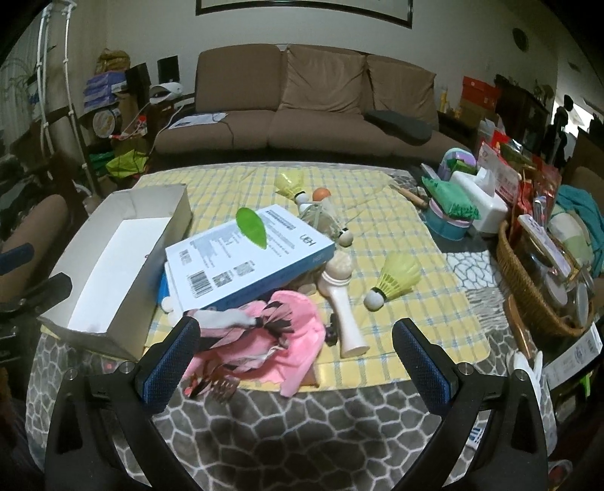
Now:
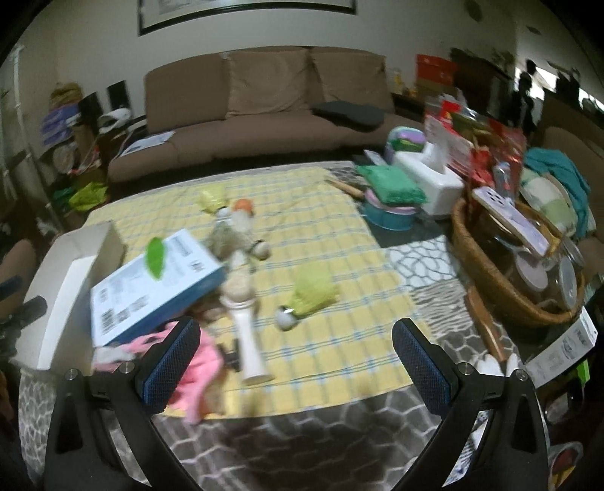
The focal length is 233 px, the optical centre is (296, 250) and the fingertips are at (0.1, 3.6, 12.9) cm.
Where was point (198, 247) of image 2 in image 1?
[302, 223]
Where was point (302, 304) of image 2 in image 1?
[392, 288]
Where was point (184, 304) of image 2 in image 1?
[294, 274]
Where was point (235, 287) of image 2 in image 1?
[340, 265]
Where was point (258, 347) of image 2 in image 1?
[355, 322]
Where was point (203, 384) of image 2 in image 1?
[302, 355]
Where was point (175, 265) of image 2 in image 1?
[281, 236]
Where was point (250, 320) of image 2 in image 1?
[347, 297]
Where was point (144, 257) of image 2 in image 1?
[234, 224]
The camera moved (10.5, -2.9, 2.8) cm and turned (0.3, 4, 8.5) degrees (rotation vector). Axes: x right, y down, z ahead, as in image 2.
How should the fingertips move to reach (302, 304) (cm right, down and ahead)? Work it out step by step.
Same point in image 1: (392, 288)
Lens distortion: too large to triangulate
Depth ≈ 26.9 cm
Right of the camera = (x − centre x) × depth / focal length = (302 − 296) × 26.9 / 233 = 0.7 cm
Down from the camera = (y − centre y) × depth / focal length = (304 − 250) × 26.9 / 233 = 6.2 cm
From the fingertips = (right, down, depth) − fingertips = (0.7, 6.2, 26.9) − (0.1, 3.6, 12.9) = (0.6, 2.6, 14.0) cm
If I closed now, would that point be between the fingertips? no
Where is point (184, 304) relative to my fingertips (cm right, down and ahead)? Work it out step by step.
Same point in image 1: (294, 274)
Lens distortion: too large to triangulate
Depth ≈ 22.6 cm
Right of the camera ≈ -12.1 cm
Down from the camera ≈ 5.8 cm
From the fingertips = (right, down, depth) − fingertips = (-12.1, 5.8, 22.6) − (0.1, 3.6, 12.9) = (-12.2, 2.2, 9.7) cm
If I closed now, would that point be between the fingertips? no
